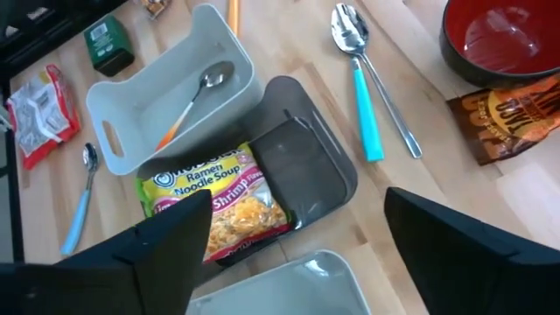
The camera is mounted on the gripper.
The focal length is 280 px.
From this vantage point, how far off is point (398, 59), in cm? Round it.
33
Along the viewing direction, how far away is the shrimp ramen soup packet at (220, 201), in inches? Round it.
11
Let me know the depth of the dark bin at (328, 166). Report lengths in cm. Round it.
32
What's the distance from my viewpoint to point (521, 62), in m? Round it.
0.26
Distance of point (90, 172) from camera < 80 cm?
Yep.
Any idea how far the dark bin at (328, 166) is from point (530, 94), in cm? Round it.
21
